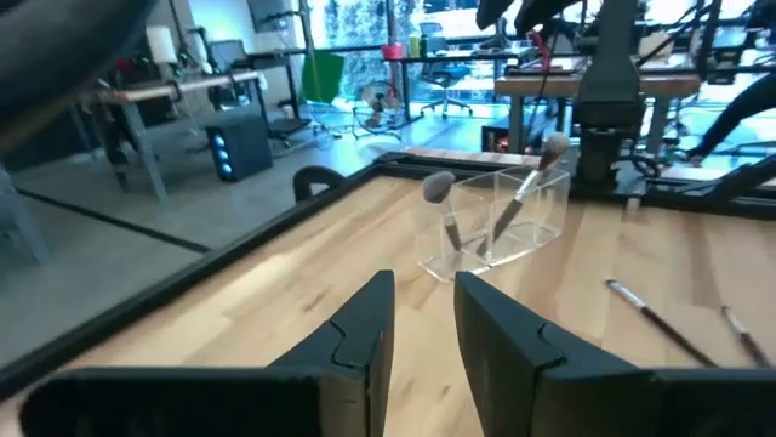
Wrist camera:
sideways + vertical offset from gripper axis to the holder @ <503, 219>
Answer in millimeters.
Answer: Right: 115 mm, down: 91 mm
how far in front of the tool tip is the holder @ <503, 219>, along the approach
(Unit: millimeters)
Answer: 318 mm
